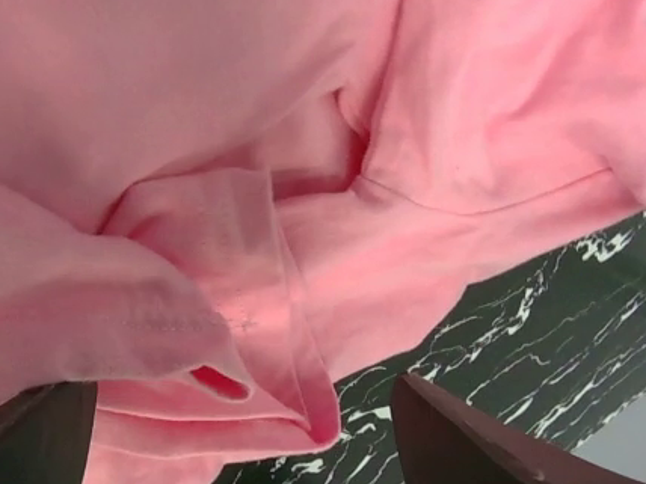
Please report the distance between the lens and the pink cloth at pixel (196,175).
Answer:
Roughly 6.2 in.
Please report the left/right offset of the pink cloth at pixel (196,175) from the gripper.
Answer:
Left by 0.4 in.
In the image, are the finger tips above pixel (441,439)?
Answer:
Yes.
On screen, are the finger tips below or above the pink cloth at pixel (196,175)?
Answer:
Below.
